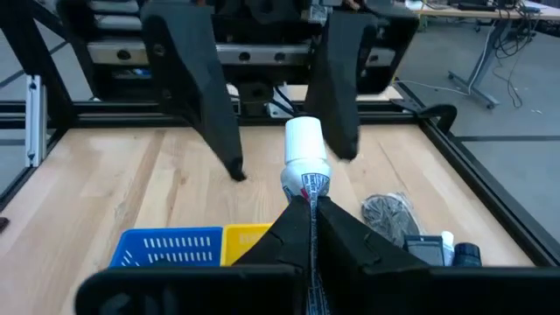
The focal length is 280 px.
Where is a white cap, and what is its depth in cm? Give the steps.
Position in the image: (304, 147)
Edge pixels: (285, 140), (322, 137)
Size in pixels = √((322 − 285)² + (140 − 137)²) = 37 px
Actual size ≈ 1.4 cm
Distance from the camera = focal length × actual size / size in pixels = 280 × 1.4 / 37 = 10.6 cm
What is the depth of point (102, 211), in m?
0.401
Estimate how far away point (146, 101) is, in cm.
16.1
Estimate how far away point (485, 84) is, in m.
3.028
